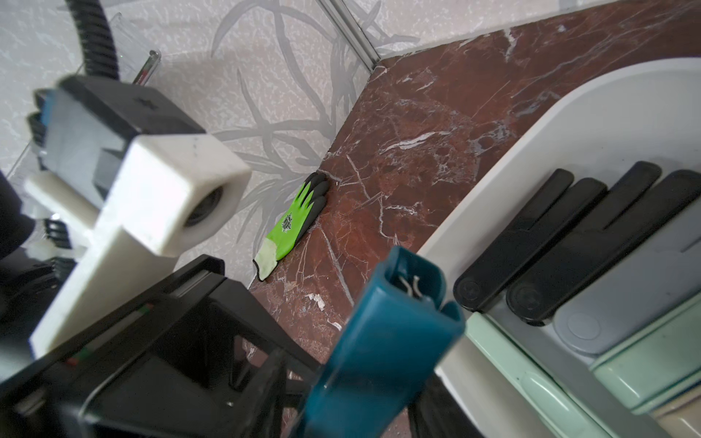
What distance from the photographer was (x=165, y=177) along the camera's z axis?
6.4 cm

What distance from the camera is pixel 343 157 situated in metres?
0.51

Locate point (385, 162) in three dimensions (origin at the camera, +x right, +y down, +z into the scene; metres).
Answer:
(0.073, -0.091, 0.419)

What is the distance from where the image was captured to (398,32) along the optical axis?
20.54 inches

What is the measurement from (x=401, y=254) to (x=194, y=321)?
0.10 m

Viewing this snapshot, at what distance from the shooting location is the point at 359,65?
62.9 cm

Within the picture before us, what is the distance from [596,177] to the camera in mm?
213

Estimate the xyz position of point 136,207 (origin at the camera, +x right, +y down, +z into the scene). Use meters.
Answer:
(-0.055, -0.003, 0.066)

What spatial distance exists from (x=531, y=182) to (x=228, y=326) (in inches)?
10.13

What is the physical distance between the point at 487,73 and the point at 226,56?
46.8cm

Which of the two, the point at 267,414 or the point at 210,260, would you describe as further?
the point at 210,260

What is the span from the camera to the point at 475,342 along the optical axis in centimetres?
19.7

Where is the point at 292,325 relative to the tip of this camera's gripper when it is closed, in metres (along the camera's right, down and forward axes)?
(-0.083, 0.114, 0.317)

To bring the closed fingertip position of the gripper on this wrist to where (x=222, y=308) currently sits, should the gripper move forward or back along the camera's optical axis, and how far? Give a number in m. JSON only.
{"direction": "forward", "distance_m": 0.026}

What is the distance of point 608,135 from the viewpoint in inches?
8.09

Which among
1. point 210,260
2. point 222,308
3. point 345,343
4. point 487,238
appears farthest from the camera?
point 487,238

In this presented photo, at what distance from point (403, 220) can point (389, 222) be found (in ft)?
0.08

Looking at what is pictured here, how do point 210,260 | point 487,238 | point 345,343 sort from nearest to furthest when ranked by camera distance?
point 345,343 < point 210,260 < point 487,238

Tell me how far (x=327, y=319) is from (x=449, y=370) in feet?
0.70

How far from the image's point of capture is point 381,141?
449 mm

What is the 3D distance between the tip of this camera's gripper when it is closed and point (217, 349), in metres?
0.08

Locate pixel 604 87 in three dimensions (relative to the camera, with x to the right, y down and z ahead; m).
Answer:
(0.195, -0.092, 0.182)

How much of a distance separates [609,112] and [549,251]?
112 mm

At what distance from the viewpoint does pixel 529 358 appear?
18.5 cm

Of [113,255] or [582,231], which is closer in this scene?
[113,255]

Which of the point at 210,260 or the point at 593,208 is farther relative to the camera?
the point at 593,208

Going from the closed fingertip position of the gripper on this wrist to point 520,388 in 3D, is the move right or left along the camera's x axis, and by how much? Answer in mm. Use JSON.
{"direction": "right", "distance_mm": 123}
